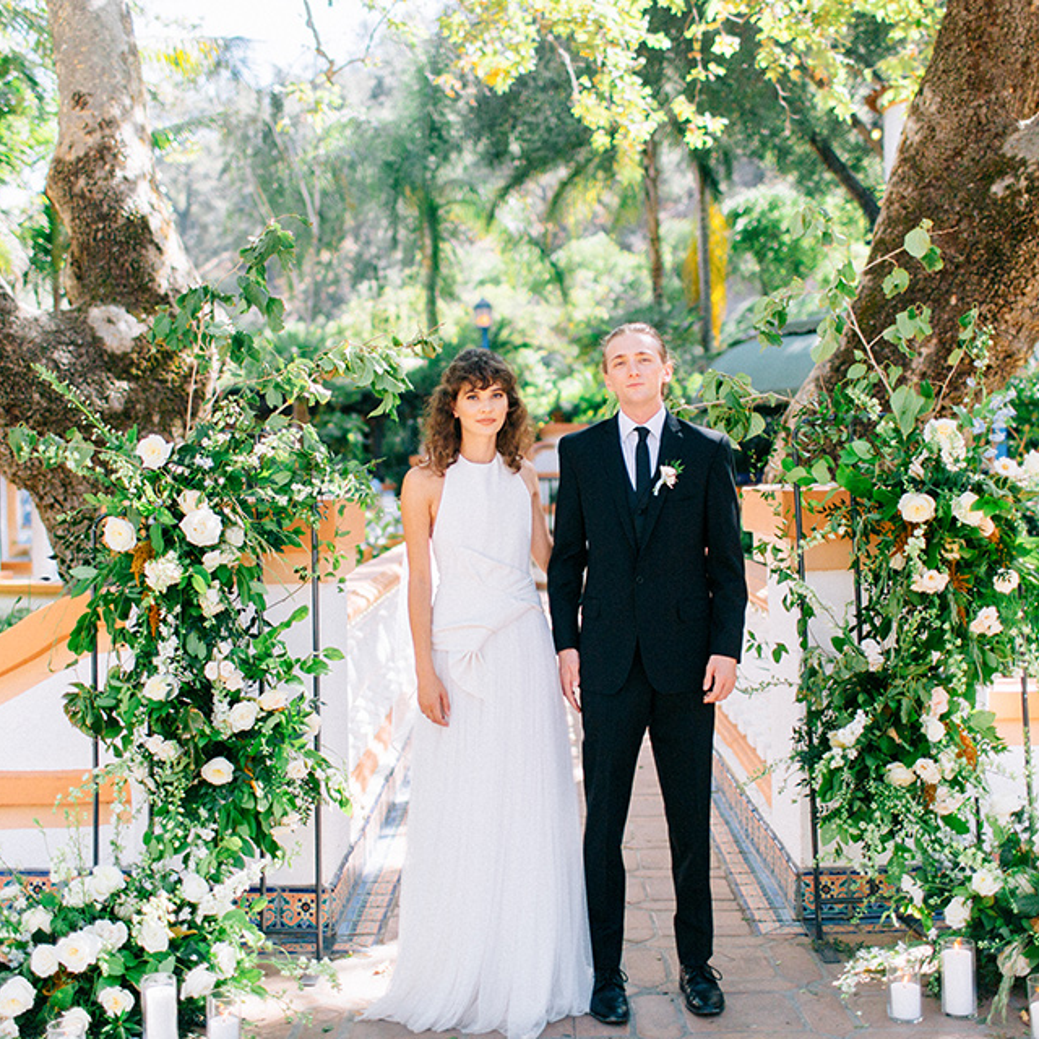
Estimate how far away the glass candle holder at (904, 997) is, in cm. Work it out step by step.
Opposite edges: (904, 968), (905, 1022)
True size: about 15.7 cm
Apparent size = sqrt((905 - 904)^2 + (1022 - 968)^2) = 54 px
Focal length: about 1110 px
Depth = focal length * true size / apparent size = 1110 * 15.7 / 54 = 322.7 cm
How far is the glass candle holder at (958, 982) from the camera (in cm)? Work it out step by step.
Opposite edges: (957, 937), (959, 1017)
True size: about 23.3 cm
Apparent size = sqrt((959 - 957)^2 + (1017 - 937)^2) = 80 px
Depth = focal length * true size / apparent size = 1110 * 23.3 / 80 = 323.3 cm
